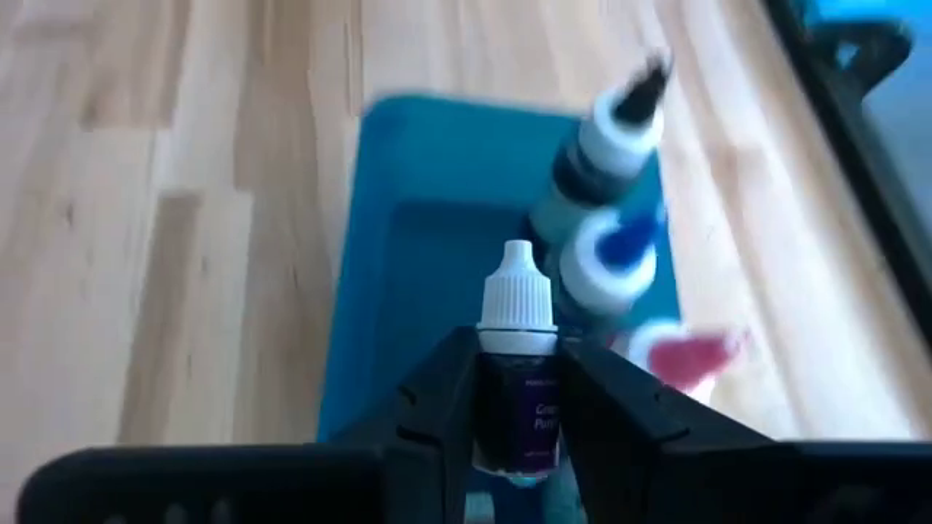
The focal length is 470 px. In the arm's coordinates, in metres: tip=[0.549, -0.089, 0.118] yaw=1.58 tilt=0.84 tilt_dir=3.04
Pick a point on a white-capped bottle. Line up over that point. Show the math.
White-capped bottle: pixel (517, 366)
Spot straight below the gripper: (521, 343)
Error right in the picture ≈ -0.004 m
Error up in the picture ≈ -0.009 m
Picture right, in the arm's axes = (cos(yaw), sin(yaw)) = (cos(1.58), sin(1.58)) = (-0.009, 1.000)
Picture up, in the arm's axes = (-sin(yaw), cos(yaw)) = (-1.000, -0.009)
Move = error right × picture right + error up × picture up = -0.004 × (-0.009, 1.000) + (-0.009) × (-1.000, -0.009) = (0.009, -0.004) m
New position = tip + move = (0.549, -0.089) + (0.009, -0.004) = (0.558, -0.093) m
Length of the move = √(0.009² + (-0.004)²) = 0.010 m
Already lined up (within 0.02 m)? 0.010 < 0.02, so yes
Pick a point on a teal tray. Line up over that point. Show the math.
Teal tray: pixel (424, 248)
Spot straight below the gripper: (521, 343)
Error right in the picture ≈ -0.023 m
Error up in the picture ≈ 0.083 m
Picture right, in the arm's axes = (cos(yaw), sin(yaw)) = (cos(1.58), sin(1.58)) = (-0.009, 1.000)
Picture up, in the arm's axes = (-sin(yaw), cos(yaw)) = (-1.000, -0.009)
Move = error right × picture right + error up × picture up = -0.023 × (-0.009, 1.000) + 0.083 × (-1.000, -0.009) = (-0.083, -0.024) m
New position = tip + move = (0.549, -0.089) + (-0.083, -0.024) = (0.466, -0.113) m
Length of the move = √((-0.083)² + (-0.024)²) = 0.086 m
Already lined up (within 0.02 m)? 0.086 ≥ 0.02, so no
